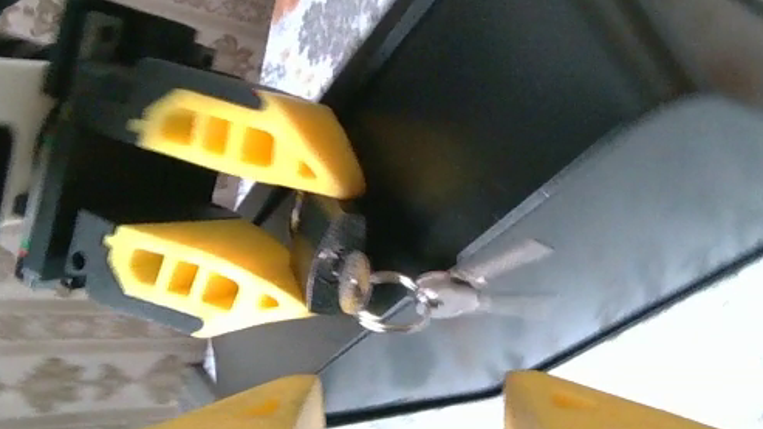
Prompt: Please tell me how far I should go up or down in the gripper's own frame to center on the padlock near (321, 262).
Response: down by 23 millimetres

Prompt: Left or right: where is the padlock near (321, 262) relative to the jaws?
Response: left

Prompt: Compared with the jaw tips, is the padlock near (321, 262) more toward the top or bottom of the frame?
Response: top

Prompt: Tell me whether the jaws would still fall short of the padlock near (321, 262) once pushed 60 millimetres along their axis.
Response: yep

